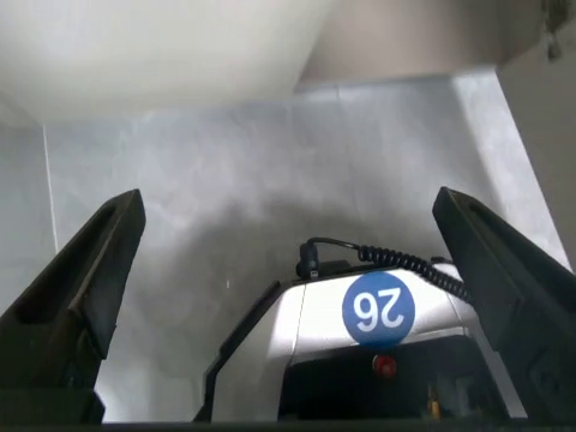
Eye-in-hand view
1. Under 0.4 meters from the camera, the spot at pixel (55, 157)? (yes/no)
No
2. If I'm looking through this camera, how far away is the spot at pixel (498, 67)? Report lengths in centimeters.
It's 71.2 centimeters away.
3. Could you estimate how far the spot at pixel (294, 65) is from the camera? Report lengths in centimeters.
Around 53.3 centimeters.
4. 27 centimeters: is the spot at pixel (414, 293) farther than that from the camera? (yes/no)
Yes
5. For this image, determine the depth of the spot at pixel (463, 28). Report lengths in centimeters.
Maybe 69.8 centimeters.
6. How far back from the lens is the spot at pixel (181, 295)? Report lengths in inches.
Roughly 27.6 inches from the viewpoint.
